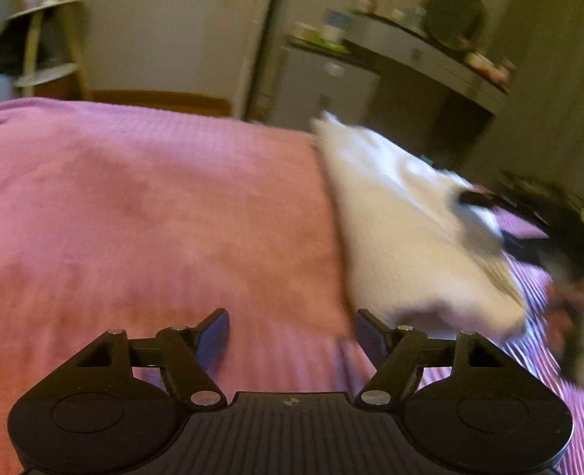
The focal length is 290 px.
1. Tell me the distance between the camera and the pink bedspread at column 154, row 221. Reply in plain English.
Its depth is about 8.4 inches.
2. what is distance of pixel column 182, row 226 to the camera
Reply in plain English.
It's 8.5 inches away.
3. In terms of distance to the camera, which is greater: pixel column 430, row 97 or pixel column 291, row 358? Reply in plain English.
Pixel column 430, row 97, it's more distant.
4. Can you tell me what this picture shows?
A black two-fingered gripper hovers over a bed with a pinkish cover, where a pale, soft-looking bundle lies on the right, with blurry furniture in the background.
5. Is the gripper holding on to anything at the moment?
No, nothing can be seen held between the gripper's black fingers.
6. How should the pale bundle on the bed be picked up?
It looks soft, so pinch a fold of it firmly and lift slowly so it doesn't drag the covers along.
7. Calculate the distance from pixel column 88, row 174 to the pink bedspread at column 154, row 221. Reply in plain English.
Around 4.2 inches.
